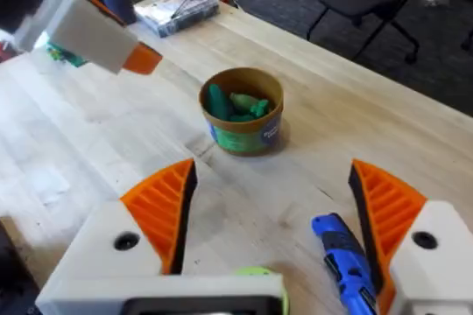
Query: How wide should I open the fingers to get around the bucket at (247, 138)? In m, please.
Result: 0.131 meters.
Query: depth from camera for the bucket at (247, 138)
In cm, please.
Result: 51.7 centimeters.
